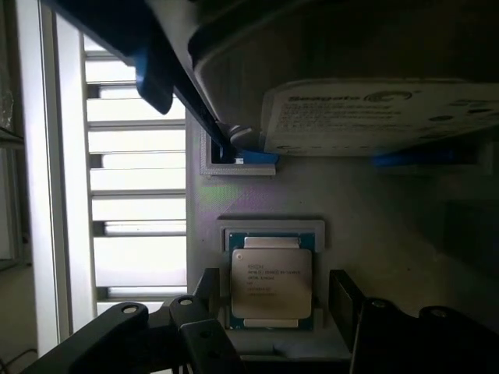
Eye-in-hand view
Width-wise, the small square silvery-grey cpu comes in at forty-two millimetres.
